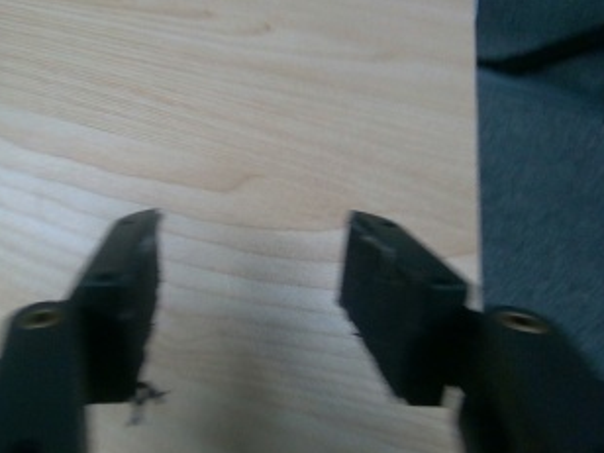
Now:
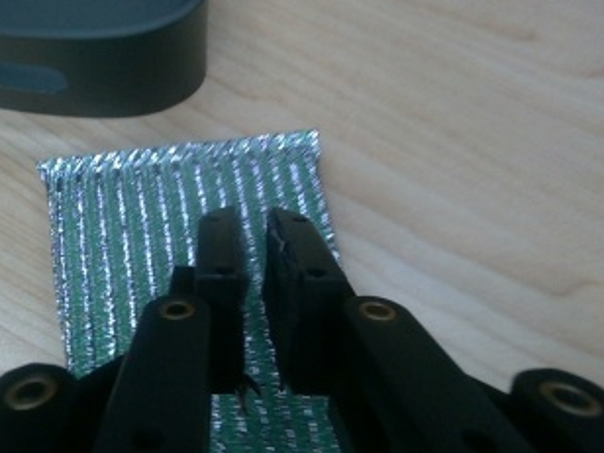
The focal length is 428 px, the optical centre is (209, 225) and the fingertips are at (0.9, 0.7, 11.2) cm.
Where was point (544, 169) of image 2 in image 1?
[217, 102]
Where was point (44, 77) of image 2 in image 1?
out of view
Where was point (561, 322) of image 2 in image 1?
[230, 210]
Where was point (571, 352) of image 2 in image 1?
[238, 229]
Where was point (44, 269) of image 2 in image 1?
out of view
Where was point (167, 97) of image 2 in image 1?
out of view
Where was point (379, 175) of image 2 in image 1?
[73, 132]
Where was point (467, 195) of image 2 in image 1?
[150, 132]
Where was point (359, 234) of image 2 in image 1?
[52, 178]
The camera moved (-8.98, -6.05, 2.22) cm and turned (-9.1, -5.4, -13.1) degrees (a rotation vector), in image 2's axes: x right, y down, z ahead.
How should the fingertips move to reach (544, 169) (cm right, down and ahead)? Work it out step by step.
Same point in image 1: (217, 102)
Lens distortion: small
Corrected for the turn = (217, 102) rotated by (9.1, 5.4, 13.1) degrees = (297, 33)
Shift in x = 297 - 544 = -247 px
Pixels from centre = 297 - 209 = 88 px
Depth = (focal length * move right - pixels from centre * move ahead) / shift = (428 * (-8.98) - 88 * 2.22) / (-247) = (-3843.44 - 195.36) / (-247) = -4038.8 / (-247) = 16.4 cm
Right of the camera: about 13.0 cm
Down from the camera: about -2.2 cm
From the fingertips = (right, down, depth) - fingertips = (13.0, -2.2, 16.4) - (0.9, 0.7, 11.2) = (12.1, -2.9, 5.2) cm
Between the fingers? no
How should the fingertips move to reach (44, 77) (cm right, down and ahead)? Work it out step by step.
Same point in image 1: out of view, so can't triangulate
Depth by eye: about 14.5 cm
Right of the camera = (x - centre x) * depth / focal length = (44 - 209) * 14.5 / 428 = -5.6 cm
Down from the camera = (y - centre y) * depth / focal length = (77 - 225) * 14.5 / 428 = -5.0 cm
From the fingertips = (right, down, depth) - fingertips = (-5.6, -5.0, 14.5) - (0.9, 0.7, 11.2) = (-6.5, -5.7, 3.3) cm
Between the fingers? no
